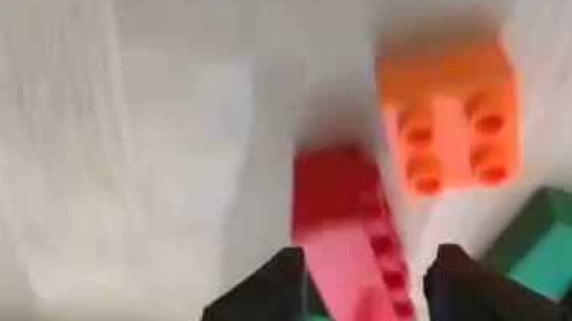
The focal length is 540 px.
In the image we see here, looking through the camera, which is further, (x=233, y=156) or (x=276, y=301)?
(x=233, y=156)

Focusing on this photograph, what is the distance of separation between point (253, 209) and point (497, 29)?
92 mm

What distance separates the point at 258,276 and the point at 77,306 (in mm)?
161

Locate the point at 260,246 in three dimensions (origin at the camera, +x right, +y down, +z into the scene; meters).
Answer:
(-0.009, 0.030, 0.191)

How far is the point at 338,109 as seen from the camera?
150 mm

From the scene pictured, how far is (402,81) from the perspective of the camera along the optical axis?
131 mm

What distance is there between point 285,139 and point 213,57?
0.032 metres

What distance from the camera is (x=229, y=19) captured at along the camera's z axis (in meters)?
0.135

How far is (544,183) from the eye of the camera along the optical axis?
165mm

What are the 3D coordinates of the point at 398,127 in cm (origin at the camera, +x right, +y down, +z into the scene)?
(2.7, -0.8, 12.8)

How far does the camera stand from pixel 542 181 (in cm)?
16.4

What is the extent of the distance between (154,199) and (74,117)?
37mm

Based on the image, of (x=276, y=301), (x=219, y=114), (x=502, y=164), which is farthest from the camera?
(x=219, y=114)

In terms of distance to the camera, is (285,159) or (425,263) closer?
(285,159)

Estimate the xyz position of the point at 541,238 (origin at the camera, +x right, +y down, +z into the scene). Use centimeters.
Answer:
(7.8, 2.4, 16.2)

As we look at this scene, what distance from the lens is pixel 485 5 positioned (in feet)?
0.421

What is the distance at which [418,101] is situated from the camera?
0.125m

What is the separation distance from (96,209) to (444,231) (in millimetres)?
117

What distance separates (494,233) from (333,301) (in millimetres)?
64

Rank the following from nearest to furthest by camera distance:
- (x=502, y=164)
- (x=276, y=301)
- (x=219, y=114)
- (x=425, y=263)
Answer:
1. (x=276, y=301)
2. (x=502, y=164)
3. (x=219, y=114)
4. (x=425, y=263)

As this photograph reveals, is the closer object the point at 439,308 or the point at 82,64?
the point at 439,308

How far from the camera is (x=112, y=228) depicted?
18.8 centimetres

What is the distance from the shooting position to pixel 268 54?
0.140 m
